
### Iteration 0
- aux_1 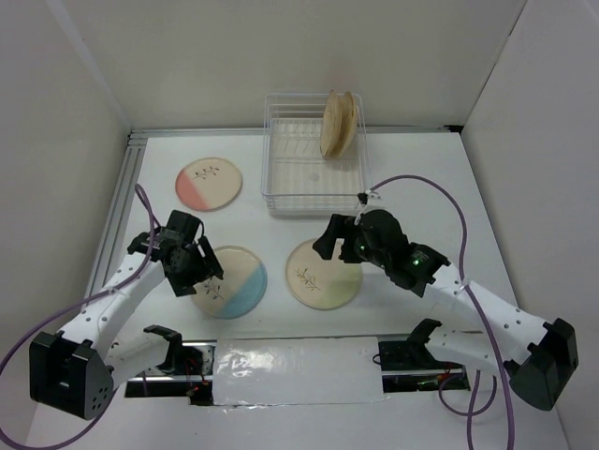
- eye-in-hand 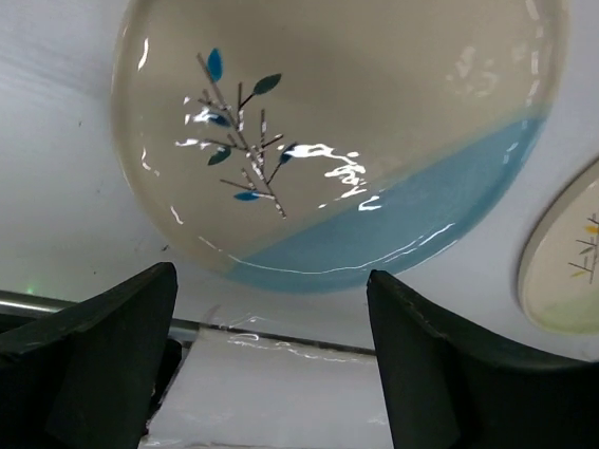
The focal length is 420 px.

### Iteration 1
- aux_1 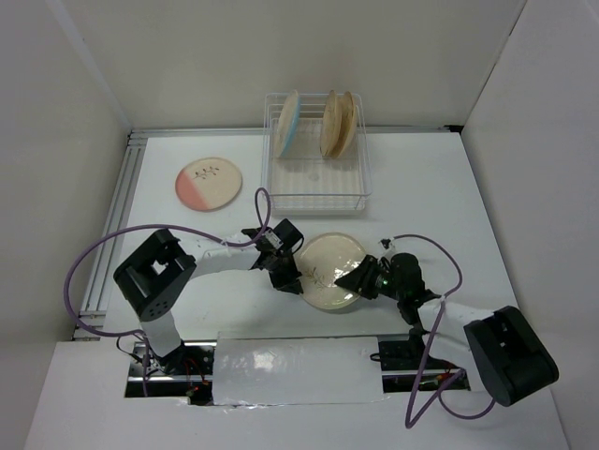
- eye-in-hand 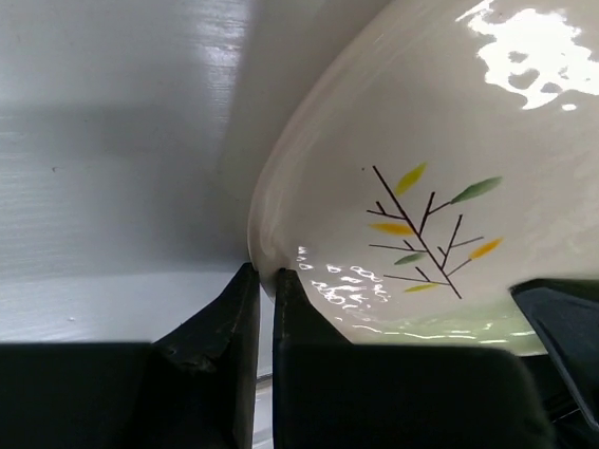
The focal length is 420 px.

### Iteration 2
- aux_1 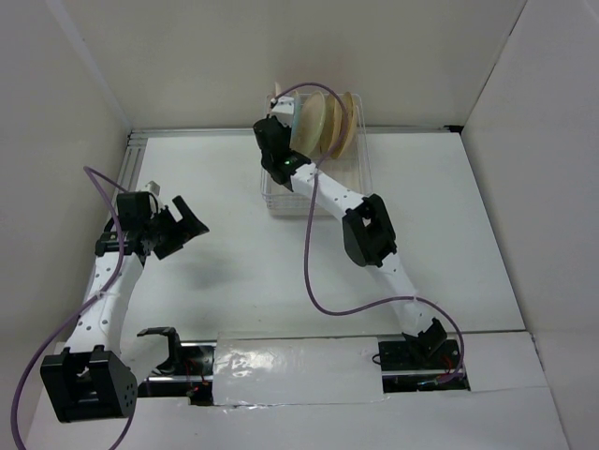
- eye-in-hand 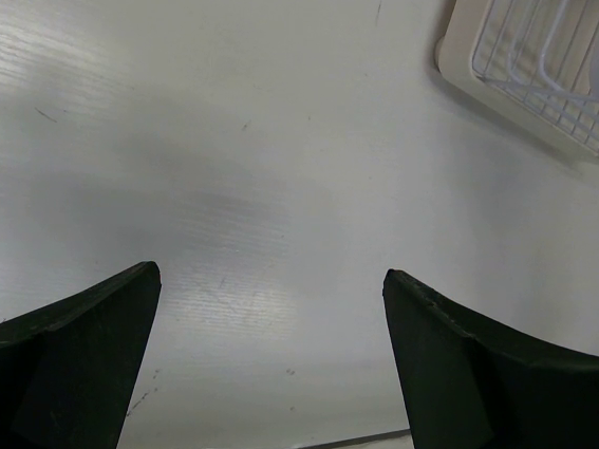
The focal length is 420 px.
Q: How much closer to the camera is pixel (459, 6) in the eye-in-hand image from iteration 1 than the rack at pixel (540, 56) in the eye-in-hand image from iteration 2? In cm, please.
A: 25.3cm
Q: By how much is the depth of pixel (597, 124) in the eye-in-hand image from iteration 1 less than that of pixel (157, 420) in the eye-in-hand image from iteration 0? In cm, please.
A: 19.2cm
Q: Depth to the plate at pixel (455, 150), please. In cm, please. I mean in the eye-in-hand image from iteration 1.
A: 12.4cm
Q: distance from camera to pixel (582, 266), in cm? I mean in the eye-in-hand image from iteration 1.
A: 18.1cm
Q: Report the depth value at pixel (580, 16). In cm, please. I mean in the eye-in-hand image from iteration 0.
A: 19.4cm
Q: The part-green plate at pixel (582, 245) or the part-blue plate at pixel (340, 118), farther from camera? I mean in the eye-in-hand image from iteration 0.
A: The part-green plate
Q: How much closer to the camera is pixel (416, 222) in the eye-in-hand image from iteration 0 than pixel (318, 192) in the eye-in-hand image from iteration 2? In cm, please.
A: 7.5cm
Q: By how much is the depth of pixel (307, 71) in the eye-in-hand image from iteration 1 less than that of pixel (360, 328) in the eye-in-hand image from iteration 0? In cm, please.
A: 20.9cm
